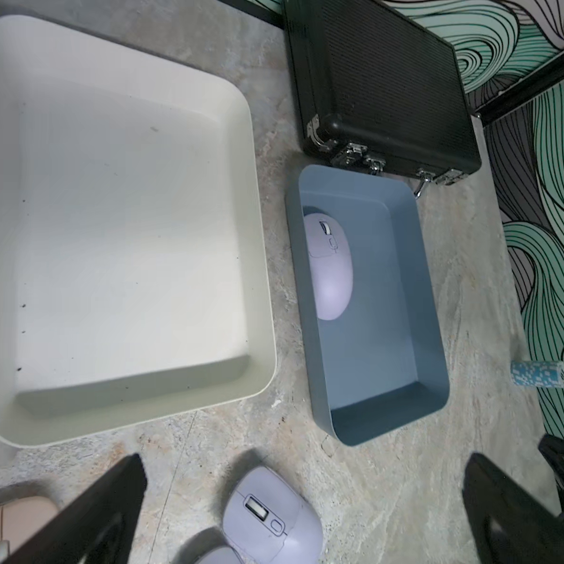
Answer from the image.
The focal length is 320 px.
**So how far away from us is the bluish-white mouse at (329, 248) in this picture?**
33.1 cm

